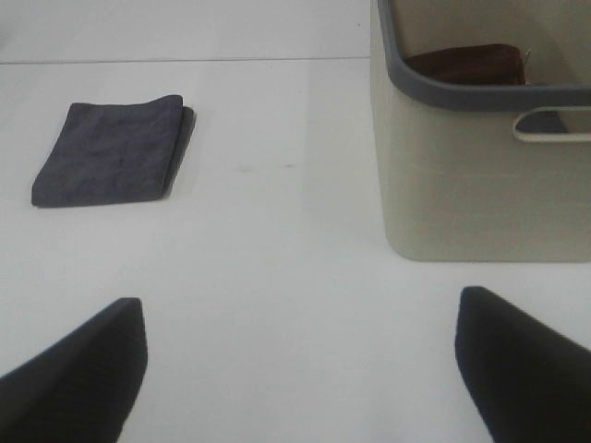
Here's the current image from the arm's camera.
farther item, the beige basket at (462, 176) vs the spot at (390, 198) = spot at (390, 198)
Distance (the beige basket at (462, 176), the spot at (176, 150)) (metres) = 0.368
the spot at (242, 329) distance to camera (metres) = 0.416
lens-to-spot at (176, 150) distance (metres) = 0.585
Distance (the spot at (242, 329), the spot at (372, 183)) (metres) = 0.220
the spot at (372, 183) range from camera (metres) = 0.523
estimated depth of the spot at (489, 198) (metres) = 0.360
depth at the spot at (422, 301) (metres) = 0.418
